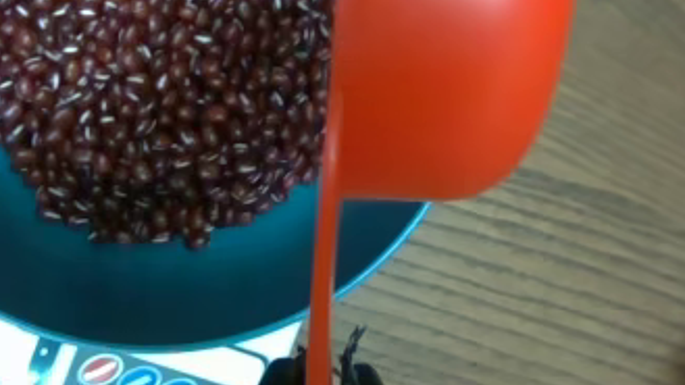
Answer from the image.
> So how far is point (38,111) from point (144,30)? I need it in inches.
1.6 in
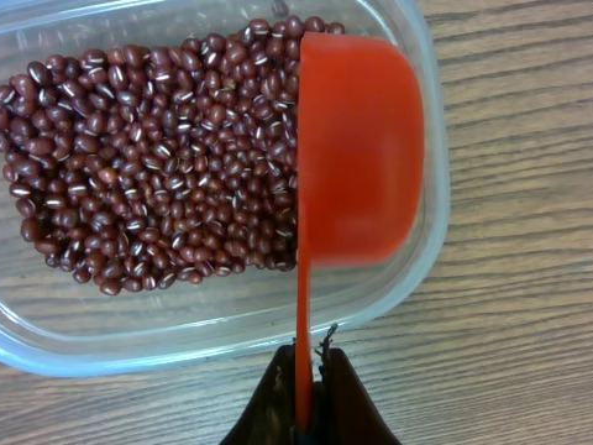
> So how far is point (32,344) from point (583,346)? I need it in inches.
11.5 in
